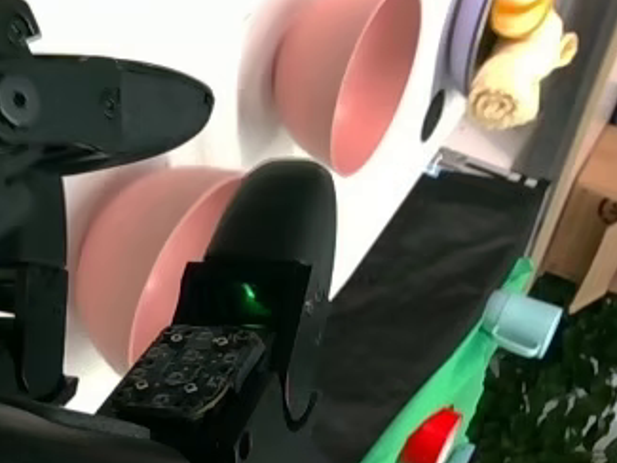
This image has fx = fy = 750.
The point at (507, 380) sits 387 centimetres from the camera.
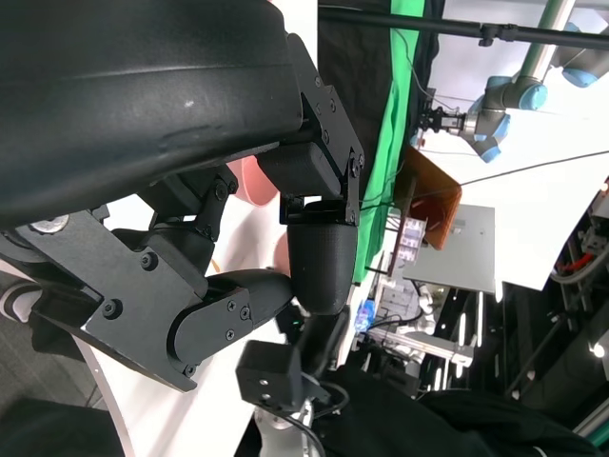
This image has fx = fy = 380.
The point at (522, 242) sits 214 centimetres from the camera.
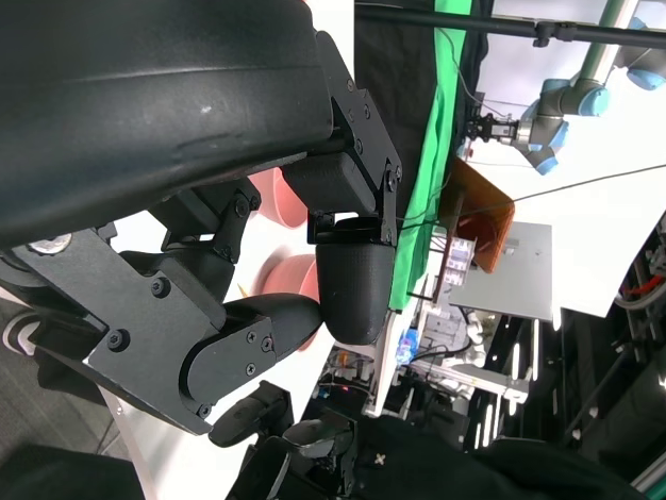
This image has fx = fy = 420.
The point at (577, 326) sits 471 centimetres from the camera.
